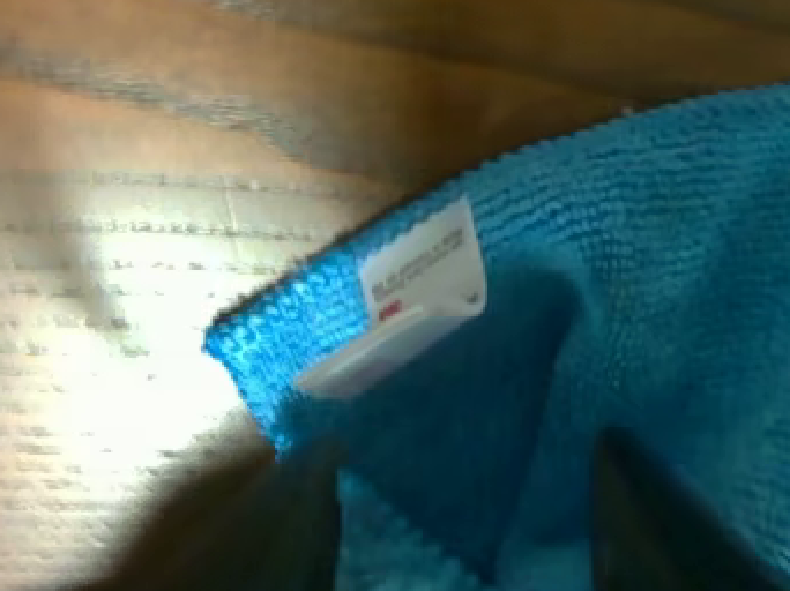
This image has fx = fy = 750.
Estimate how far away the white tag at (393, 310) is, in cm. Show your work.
Real span ≈ 1.6 cm
Endpoints: (362, 264), (421, 350)
Apparent span = √((421 − 362)² + (350 − 264)²) = 104 px
Depth = focal length × real span ÷ apparent span = 750 × 1.6 ÷ 104 = 11.5 cm
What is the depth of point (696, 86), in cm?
11.8
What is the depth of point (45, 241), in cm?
11.9
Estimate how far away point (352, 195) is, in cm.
12.0
